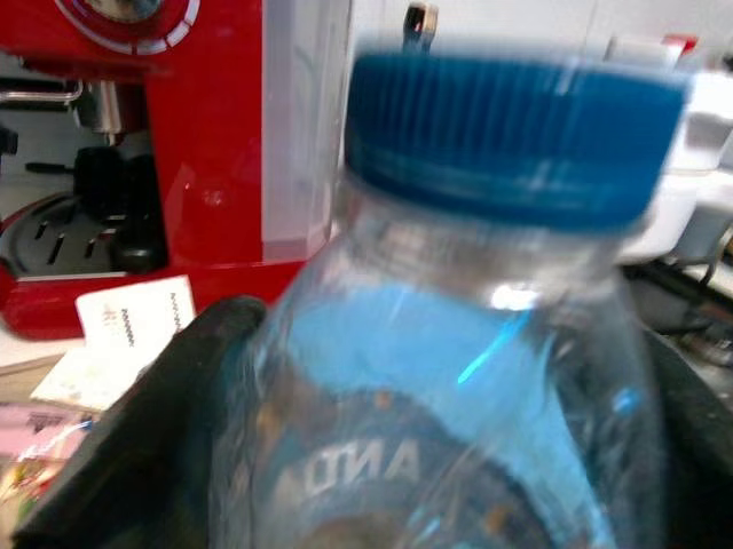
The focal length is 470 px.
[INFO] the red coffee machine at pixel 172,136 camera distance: 11.0 in
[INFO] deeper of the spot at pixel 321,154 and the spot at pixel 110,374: The spot at pixel 321,154
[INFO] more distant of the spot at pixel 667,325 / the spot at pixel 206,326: The spot at pixel 667,325
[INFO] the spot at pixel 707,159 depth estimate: 15.5 in
